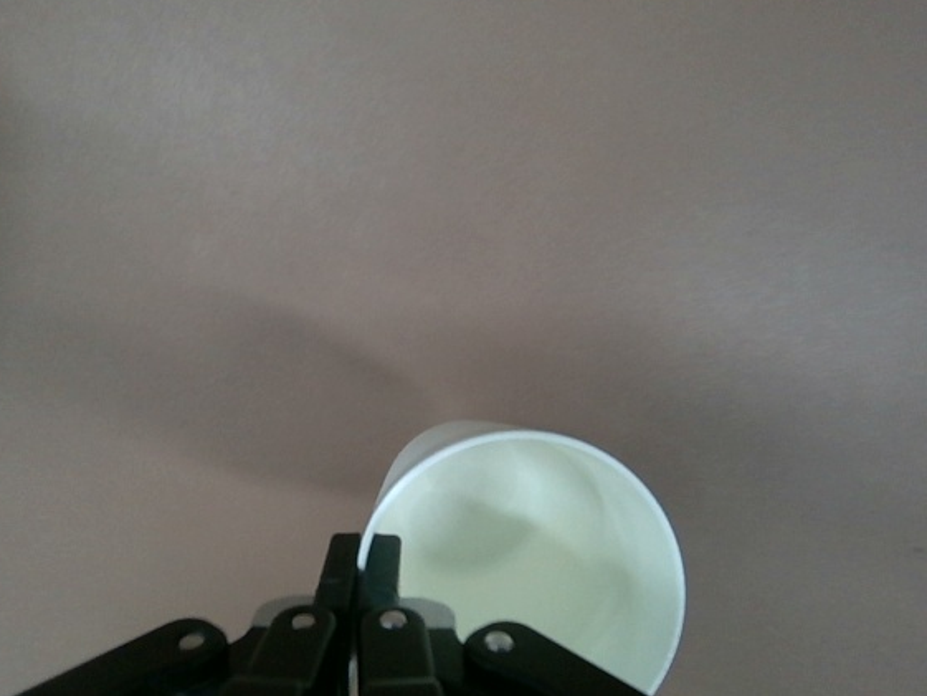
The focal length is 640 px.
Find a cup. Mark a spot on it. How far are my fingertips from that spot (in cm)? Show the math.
Where the fingertips would meet: pixel (363, 594), depth ≈ 16.4 cm
Cup: pixel (524, 526), depth ≈ 23.3 cm
Forward = object depth - fingertip depth = 23.3 - 16.4 = 6.9 cm
Right of the fingertips ≈ 5.4 cm
Down from the fingertips ≈ 0.1 cm
Distance = √(forward² + right² + down²) = √(6.9² + 5.4² + 0.1²) = 8.8 cm
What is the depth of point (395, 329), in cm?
27.2
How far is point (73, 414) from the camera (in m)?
0.284
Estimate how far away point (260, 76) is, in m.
0.255
